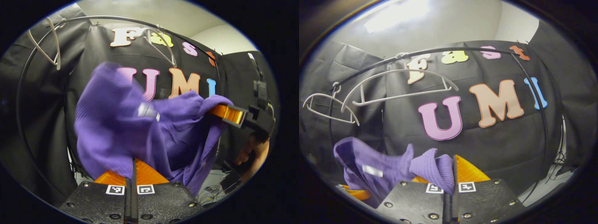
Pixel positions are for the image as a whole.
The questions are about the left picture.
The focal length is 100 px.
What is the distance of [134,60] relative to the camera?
0.61 m

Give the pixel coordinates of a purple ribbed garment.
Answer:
(119, 130)

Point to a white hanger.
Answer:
[51,46]

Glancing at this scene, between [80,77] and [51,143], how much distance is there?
49.7 centimetres

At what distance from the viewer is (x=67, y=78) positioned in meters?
0.43

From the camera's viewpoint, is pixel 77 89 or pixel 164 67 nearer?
pixel 77 89

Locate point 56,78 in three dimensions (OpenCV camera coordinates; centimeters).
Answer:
(-49.1, -22.0, 33.3)

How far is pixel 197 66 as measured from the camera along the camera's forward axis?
2.506 ft

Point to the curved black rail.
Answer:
(29, 58)

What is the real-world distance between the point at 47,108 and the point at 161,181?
58.2 centimetres

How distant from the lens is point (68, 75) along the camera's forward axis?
0.43 meters

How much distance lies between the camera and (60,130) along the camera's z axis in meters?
0.40

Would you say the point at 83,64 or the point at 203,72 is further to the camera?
the point at 203,72

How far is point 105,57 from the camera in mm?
559

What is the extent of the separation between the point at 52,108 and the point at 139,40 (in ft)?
2.76

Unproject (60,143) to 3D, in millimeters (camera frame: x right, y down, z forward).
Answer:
(-508, 216, 378)

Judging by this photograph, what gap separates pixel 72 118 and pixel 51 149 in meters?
0.27

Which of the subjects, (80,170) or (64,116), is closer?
(64,116)

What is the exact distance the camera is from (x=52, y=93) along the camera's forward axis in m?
0.33

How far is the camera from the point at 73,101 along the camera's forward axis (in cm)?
48.4
